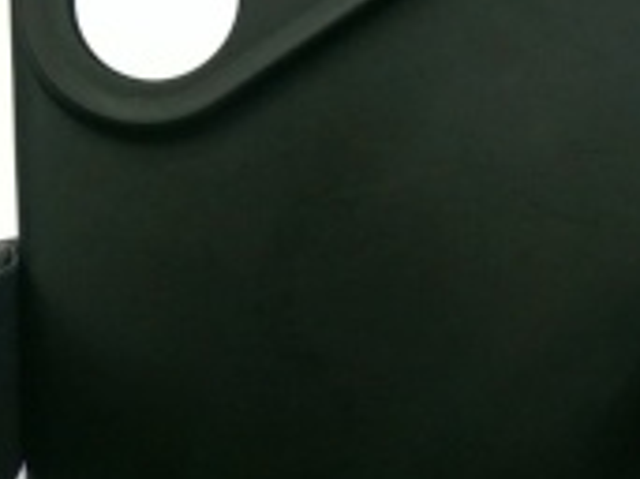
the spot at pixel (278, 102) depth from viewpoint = 8.2 centimetres
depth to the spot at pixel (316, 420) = 8.3 centimetres
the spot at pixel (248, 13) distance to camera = 8.2 centimetres
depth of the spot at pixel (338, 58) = 8.2 centimetres
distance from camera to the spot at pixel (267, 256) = 8.3 centimetres
